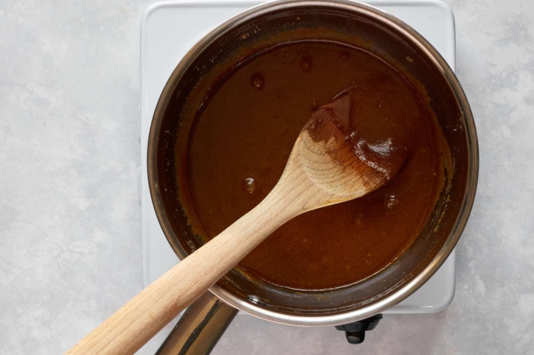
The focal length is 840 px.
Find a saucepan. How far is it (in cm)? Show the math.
Location: (195, 98)
Opposite edges: (269, 319), (350, 0)
Apparent size = sqrt((350 - 269)^2 + (319 - 0)^2) = 329 px
Actual size ≈ 20.1 cm
Depth = focal length * actual size / apparent size = 840 * 20.1 / 329 = 51.3 cm
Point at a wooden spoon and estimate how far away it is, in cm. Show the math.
Location: (208, 263)
Opposite edges: (67, 353), (354, 145)
Apparent size = sqrt((354 - 67)^2 + (353 - 145)^2) = 354 px
Actual size ≈ 20.2 cm
Depth = focal length * actual size / apparent size = 840 * 20.2 / 354 = 47.9 cm
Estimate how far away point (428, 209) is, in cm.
54.0
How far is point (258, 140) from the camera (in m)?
0.539
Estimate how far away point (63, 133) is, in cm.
64.7
